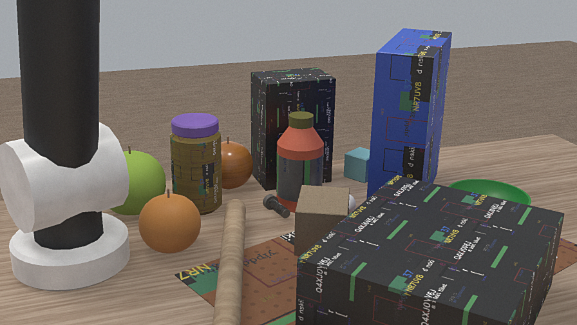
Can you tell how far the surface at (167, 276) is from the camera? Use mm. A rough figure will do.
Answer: Roughly 715 mm from the viewpoint.
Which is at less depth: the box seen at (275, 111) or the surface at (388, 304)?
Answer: That would be the surface at (388, 304).
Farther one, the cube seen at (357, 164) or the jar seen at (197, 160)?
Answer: Farther: the cube
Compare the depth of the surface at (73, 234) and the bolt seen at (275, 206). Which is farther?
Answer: The bolt seen at (275, 206), it's more distant.
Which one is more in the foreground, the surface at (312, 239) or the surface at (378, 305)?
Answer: It looks like the surface at (378, 305) is nearer.
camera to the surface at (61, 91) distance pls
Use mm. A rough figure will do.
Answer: Maybe 618 mm.
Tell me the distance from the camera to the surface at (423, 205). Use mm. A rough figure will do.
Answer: The depth is 689 mm.
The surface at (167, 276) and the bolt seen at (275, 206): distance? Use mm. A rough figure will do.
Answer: About 185 mm apart.
